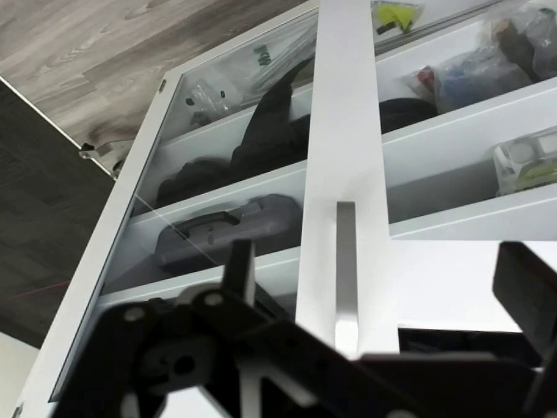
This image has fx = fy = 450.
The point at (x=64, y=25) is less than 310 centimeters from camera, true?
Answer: Yes.
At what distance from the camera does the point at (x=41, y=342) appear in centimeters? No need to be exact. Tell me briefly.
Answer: Roughly 329 centimeters from the viewpoint.
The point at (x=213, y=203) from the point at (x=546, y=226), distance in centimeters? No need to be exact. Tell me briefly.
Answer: About 60 centimeters apart.
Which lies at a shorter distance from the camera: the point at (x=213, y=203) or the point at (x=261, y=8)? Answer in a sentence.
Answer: The point at (x=213, y=203) is nearer the lens.
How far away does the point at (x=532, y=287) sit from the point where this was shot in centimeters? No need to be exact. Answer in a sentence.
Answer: That's 13 centimeters.
